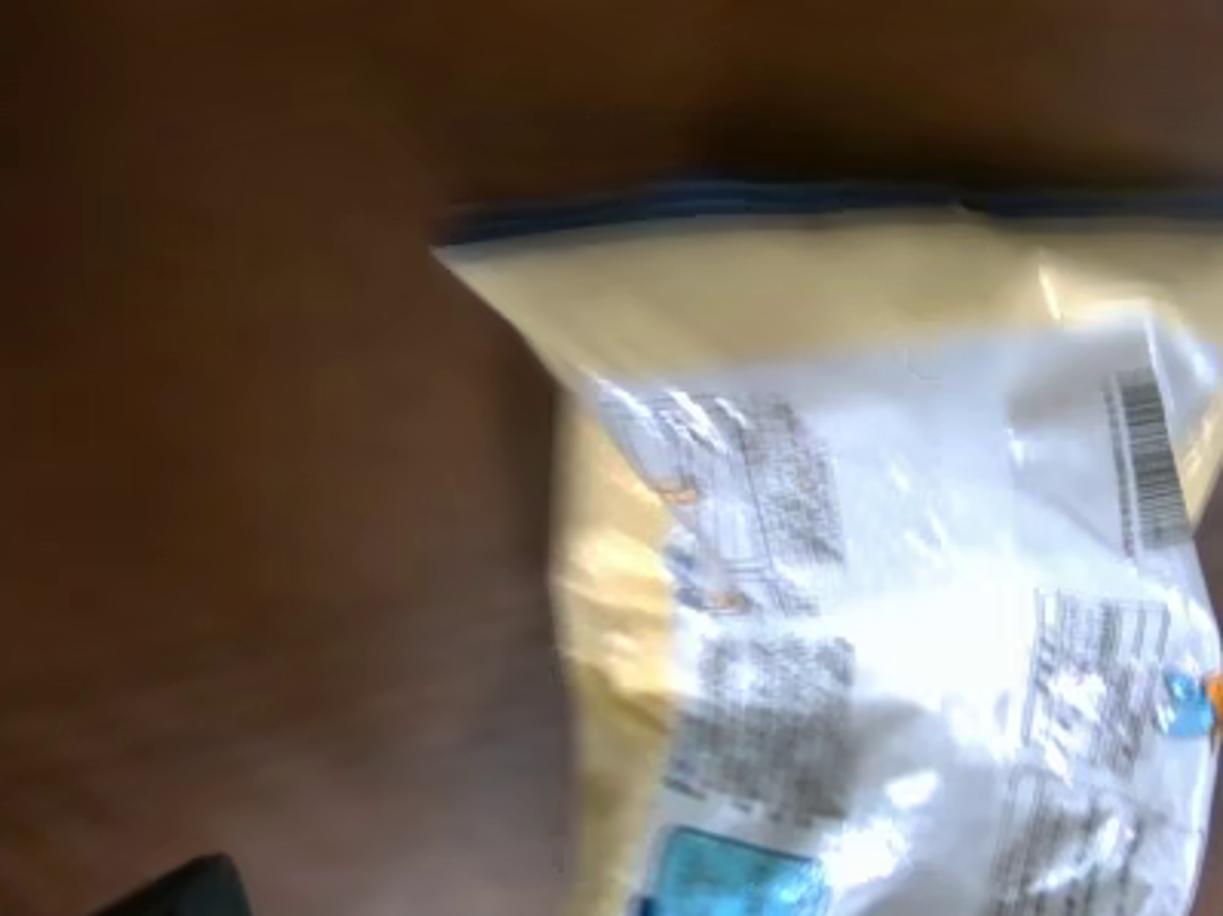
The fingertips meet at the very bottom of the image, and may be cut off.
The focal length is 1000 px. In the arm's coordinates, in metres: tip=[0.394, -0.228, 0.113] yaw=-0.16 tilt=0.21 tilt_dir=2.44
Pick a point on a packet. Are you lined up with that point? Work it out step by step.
Packet: at (911, 381)
Going straight down, the gripper lands at: (826, 596)
Offset right in the picture ≈ 0.011 m
Offset up in the picture ≈ 0.037 m
Picture right, in the arm's axes = (cos(yaw), sin(yaw)) = (cos(-0.16), sin(-0.16)) = (0.987, -0.159)
Picture up, in the arm's axes = (-sin(yaw), cos(yaw)) = (0.159, 0.987)
Move = offset right × picture right + offset up × picture up = 0.011 × (0.987, -0.159) + 0.037 × (0.159, 0.987) = (0.017, 0.035) m
Target = tip + move = (0.394, -0.228) + (0.017, 0.035) = (0.411, -0.193) m
Distance to move = √(0.017² + 0.035²) = 0.039 m
Lined up (within 0.02 m)? 0.039 ≥ 0.02, so no
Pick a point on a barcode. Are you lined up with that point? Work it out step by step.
Barcode: at (1157, 531)
Going straight down, the gripper lands at: (826, 596)
Offset right in the picture ≈ 0.051 m
Offset up in the picture ≈ 0.014 m
Picture right, in the arm's axes = (cos(yaw), sin(yaw)) = (cos(-0.16), sin(-0.16)) = (0.987, -0.159)
Picture up, in the arm's axes = (-sin(yaw), cos(yaw)) = (0.159, 0.987)
Move = offset right × picture right + offset up × picture up = 0.051 × (0.987, -0.159) + 0.014 × (0.159, 0.987) = (0.053, 0.006) m
Target = tip + move = (0.394, -0.228) + (0.053, 0.006) = (0.447, -0.222) m
Distance to move = √(0.053² + 0.006²) = 0.053 m
Lined up (within 0.02 m)? 0.053 ≥ 0.02, so no
